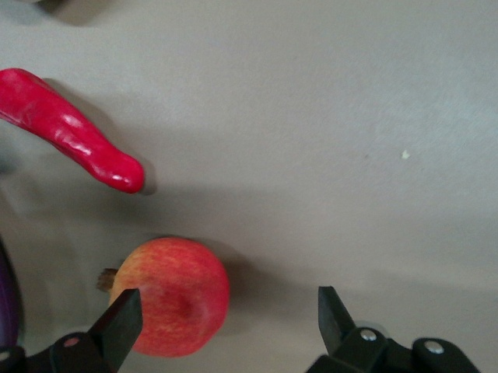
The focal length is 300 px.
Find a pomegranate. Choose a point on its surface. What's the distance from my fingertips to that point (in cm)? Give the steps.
Where the fingertips would meet: at (231, 297), depth ~ 16.4 cm
Pomegranate: at (180, 279), depth ~ 18.0 cm
Forward = object depth - fingertip depth = 18.0 - 16.4 = 1.6 cm
Right of the fingertips ~ -3.1 cm
Down from the fingertips ~ -0.5 cm
Total distance = sqrt(forward**2 + right**2 + down**2) = sqrt(1.6**2 + (-3.1)**2 + (-0.5)**2) = 3.5 cm
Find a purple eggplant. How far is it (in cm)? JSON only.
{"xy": [12, 297], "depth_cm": 24.6}
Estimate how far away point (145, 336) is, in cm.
17.3
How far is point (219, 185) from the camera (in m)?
0.227
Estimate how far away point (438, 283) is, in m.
0.208
